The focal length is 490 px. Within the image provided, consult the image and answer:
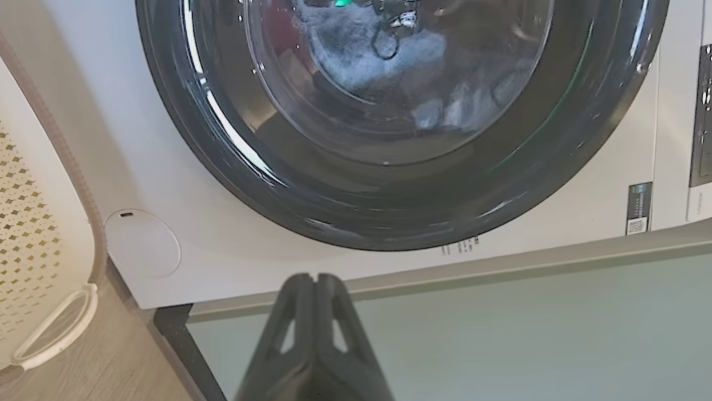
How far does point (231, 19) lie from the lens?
521 mm

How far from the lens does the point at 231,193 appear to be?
1.870ft

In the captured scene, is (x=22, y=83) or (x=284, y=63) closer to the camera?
(x=22, y=83)

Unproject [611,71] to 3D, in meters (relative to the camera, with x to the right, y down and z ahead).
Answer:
(0.244, -0.123, 0.493)

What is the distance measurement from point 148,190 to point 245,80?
212 millimetres

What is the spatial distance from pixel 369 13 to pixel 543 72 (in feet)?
0.62

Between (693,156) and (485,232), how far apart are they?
23.3 cm

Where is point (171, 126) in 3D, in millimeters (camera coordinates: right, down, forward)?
(-221, -89, 586)

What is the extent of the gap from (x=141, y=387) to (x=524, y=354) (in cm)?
58.5

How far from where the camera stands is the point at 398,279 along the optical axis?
2.192 feet

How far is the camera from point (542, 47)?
0.51m

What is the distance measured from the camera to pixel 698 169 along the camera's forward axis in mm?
560

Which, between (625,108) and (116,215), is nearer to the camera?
(625,108)

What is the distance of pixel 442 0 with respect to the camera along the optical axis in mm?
516

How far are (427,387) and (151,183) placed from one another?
50.8 cm

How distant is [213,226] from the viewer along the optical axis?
0.65 meters

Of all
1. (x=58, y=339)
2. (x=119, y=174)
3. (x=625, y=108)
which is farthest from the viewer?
(x=119, y=174)

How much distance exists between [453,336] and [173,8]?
545 millimetres

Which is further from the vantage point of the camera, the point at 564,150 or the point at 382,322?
the point at 382,322

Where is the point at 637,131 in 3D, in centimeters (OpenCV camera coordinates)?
(29.3, -7.2, 53.5)

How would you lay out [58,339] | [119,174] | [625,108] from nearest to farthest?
[58,339] < [625,108] < [119,174]

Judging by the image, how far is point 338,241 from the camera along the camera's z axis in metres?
0.58

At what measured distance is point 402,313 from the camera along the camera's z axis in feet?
2.28
